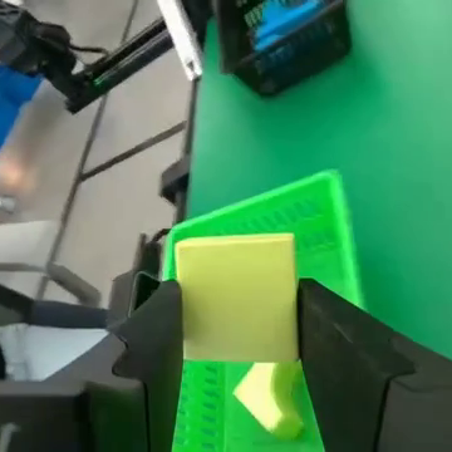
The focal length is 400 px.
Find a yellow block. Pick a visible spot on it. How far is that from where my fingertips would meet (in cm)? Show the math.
Where the fingertips would meet: at (233, 296), depth ≈ 10.9 cm
Yellow block: at (235, 270), depth ≈ 10.1 cm
Ahead = object depth − fingertip depth = 10.1 − 10.9 = -0.8 cm
Right of the fingertips ≈ 0.0 cm
Down from the fingertips ≈ -0.8 cm
Total distance = √(ahead² + right² + down²) = √((-0.8)² + 0.0² + (-0.8)²) = 1.1 cm
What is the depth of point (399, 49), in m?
0.313
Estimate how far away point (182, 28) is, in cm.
47.8
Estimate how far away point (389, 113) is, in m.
0.291
